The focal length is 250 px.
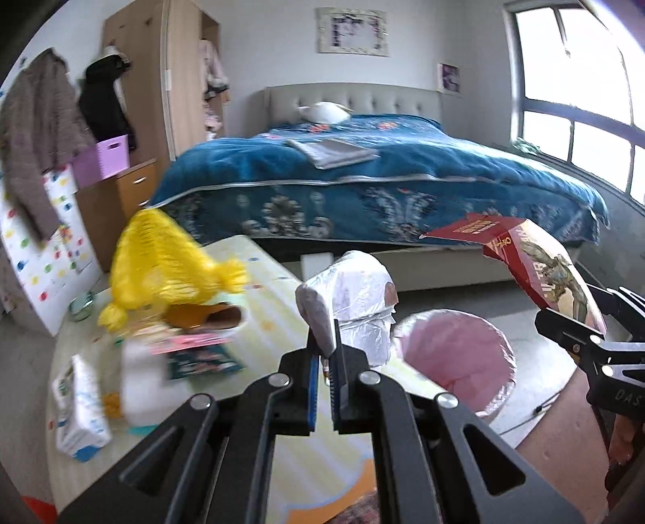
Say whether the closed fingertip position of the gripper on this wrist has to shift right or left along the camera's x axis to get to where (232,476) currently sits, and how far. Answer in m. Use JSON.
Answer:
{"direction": "left", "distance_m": 0.019}

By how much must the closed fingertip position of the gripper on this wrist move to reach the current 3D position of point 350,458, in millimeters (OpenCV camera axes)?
(23, 112, 23)

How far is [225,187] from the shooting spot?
0.508m

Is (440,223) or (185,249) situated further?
(440,223)

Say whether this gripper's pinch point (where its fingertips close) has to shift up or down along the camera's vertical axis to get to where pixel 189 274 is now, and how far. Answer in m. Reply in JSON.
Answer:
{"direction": "up", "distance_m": 0.032}

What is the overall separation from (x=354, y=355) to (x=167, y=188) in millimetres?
585

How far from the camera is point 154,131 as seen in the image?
1092mm

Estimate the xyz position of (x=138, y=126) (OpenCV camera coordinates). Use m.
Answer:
(-1.164, -0.921, 1.044)

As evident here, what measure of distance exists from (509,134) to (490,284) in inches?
71.49

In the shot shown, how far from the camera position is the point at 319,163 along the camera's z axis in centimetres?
48.4

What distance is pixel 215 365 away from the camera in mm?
207

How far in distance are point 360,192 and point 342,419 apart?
1.788 ft

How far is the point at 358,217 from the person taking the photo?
58.9 centimetres

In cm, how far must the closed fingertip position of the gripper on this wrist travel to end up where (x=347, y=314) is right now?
1.8

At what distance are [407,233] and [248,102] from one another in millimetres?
2360

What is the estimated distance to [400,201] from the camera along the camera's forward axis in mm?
570

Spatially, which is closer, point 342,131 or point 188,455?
point 188,455

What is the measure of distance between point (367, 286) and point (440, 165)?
539 mm

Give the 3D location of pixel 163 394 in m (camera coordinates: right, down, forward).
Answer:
(-0.137, 0.106, 0.164)

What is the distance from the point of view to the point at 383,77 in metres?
1.966

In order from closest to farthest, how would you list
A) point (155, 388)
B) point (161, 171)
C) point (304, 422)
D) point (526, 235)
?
point (304, 422)
point (526, 235)
point (155, 388)
point (161, 171)

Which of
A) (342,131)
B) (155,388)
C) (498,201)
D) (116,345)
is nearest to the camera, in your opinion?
(155,388)

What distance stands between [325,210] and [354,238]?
0.356 feet

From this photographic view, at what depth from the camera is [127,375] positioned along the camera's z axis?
16.6cm

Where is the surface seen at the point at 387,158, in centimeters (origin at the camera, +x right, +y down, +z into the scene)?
(15.4, -26.5, 52.5)

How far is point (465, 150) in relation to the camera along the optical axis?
0.557 m

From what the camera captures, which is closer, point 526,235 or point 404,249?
point 526,235
